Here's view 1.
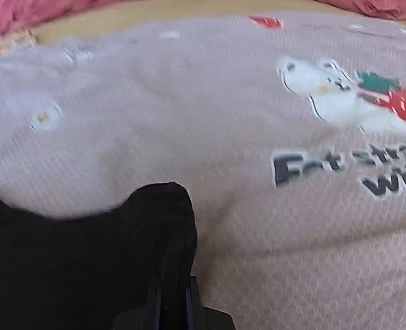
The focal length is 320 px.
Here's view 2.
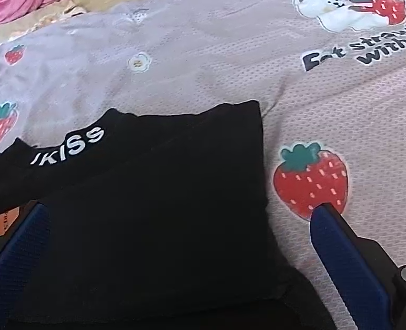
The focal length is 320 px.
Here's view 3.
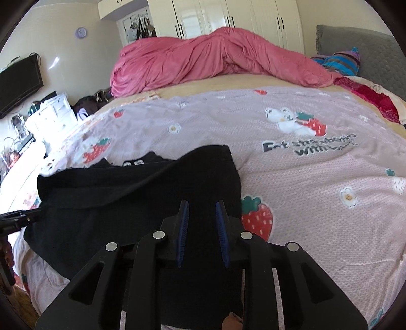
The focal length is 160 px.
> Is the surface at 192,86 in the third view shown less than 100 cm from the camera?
Yep.
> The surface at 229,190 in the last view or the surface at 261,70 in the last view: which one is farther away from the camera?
The surface at 261,70 in the last view.
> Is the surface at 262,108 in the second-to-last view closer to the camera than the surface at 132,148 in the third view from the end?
Nope.
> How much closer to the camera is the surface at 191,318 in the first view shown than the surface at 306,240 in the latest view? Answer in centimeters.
4.4 cm.
